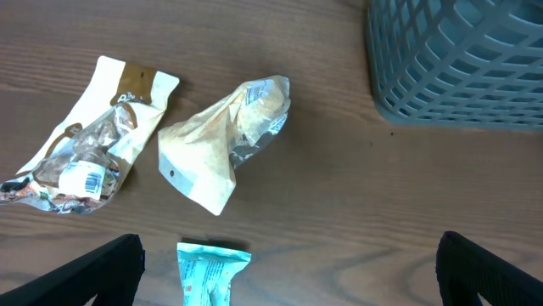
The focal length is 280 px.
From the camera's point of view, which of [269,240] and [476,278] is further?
[269,240]

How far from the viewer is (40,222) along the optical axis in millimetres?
328

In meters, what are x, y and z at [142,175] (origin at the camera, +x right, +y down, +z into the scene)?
(-0.171, 0.028, 0.357)

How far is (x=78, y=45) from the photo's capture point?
0.409 m

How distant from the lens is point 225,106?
0.353m

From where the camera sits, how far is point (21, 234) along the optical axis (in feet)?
1.058

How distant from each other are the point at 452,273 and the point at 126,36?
1.607 feet

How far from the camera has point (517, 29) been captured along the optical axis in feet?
0.652

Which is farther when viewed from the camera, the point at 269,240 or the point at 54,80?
the point at 54,80

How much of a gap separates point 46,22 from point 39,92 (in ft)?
0.399

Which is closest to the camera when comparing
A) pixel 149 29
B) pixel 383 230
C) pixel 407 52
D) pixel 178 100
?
pixel 407 52

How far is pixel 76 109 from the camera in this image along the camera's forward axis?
37.2cm

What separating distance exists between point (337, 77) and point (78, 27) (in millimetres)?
407

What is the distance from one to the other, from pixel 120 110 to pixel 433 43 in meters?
0.352

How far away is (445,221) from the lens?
0.374 meters

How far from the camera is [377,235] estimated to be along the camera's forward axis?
1.181ft

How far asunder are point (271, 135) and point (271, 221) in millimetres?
117

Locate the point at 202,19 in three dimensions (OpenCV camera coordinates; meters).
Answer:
(-0.116, -0.218, 0.445)

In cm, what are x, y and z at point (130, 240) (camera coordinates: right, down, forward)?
(-4.7, 2.8, 8.9)

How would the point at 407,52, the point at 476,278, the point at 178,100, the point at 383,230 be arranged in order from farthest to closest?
the point at 178,100
the point at 383,230
the point at 407,52
the point at 476,278

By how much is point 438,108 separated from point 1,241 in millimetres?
543

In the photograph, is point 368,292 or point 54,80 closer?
point 368,292

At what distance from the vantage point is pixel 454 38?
235 mm
